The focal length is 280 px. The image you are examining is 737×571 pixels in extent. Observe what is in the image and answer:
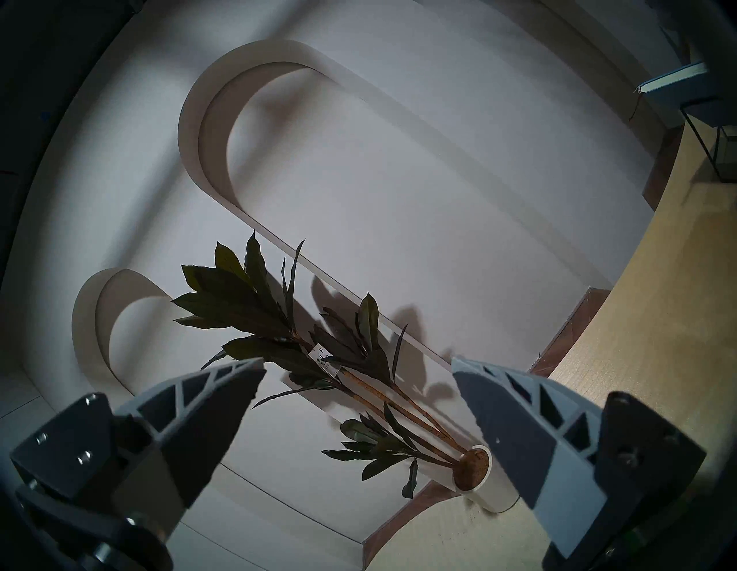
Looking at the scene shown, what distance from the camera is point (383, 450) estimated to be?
0.855 metres

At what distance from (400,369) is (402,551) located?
0.679 m

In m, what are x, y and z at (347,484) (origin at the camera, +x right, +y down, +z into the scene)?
(-0.078, 1.143, 1.481)

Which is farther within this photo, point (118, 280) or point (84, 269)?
point (118, 280)

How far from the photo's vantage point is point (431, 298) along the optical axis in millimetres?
1393

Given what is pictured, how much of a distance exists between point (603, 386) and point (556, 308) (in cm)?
129.1

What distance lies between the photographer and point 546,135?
1.123m

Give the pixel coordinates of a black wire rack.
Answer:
[701,140]

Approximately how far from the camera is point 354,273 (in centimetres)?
138.7

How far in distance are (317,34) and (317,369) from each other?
4.644 feet

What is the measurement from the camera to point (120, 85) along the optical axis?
110.5cm

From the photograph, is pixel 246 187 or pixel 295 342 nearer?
pixel 295 342

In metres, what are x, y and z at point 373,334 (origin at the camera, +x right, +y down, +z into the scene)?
(0.047, 0.203, 1.107)

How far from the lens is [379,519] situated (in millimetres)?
1522

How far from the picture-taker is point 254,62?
122.8 centimetres

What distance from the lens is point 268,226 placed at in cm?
136.8

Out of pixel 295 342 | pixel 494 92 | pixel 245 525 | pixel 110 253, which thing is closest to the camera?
pixel 295 342

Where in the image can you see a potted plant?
(302, 343)

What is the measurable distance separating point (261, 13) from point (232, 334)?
158.0 centimetres

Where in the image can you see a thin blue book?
[670,86]
